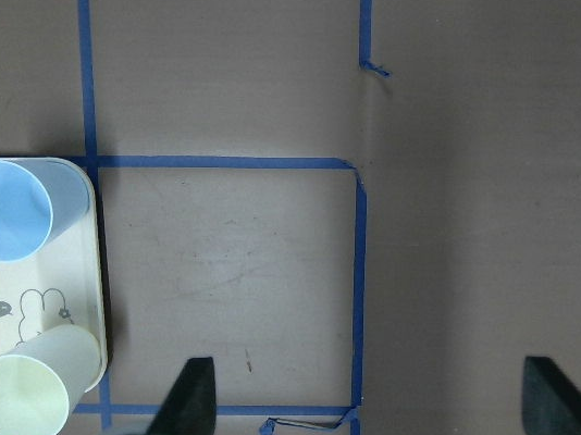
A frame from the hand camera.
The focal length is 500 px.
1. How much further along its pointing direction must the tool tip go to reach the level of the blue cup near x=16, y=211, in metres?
The blue cup near x=16, y=211: 0.270 metres.
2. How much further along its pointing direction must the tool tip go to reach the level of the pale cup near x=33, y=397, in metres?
The pale cup near x=33, y=397: 0.258 metres.
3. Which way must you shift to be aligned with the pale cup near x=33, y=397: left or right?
Pretty sure it's left.
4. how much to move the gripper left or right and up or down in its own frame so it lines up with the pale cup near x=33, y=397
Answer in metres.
Go 0.277 metres to the left and 0.157 metres down.
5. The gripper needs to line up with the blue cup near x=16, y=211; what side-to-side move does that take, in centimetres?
28.6 centimetres to the left, approximately.
